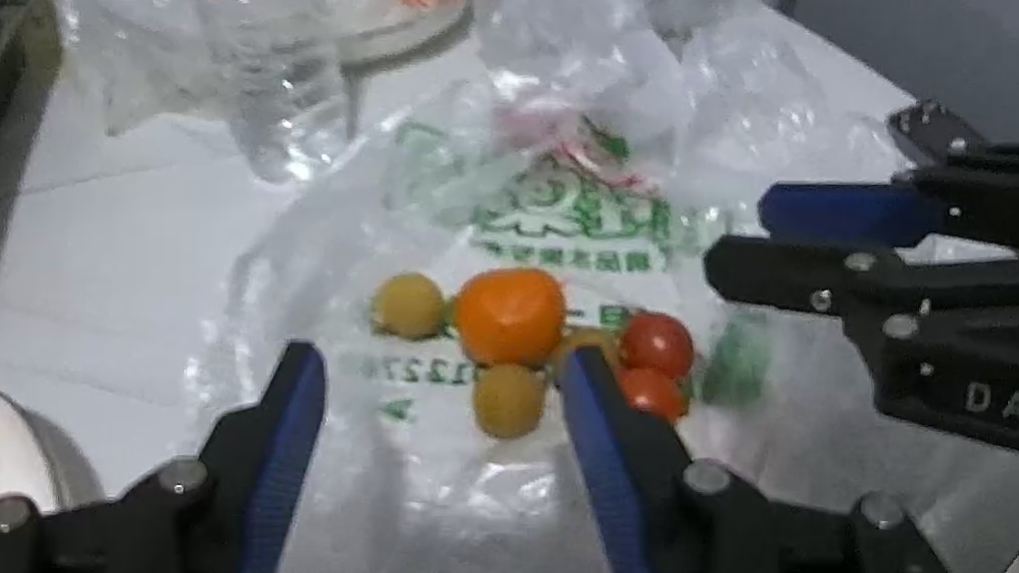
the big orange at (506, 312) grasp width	3.8 cm
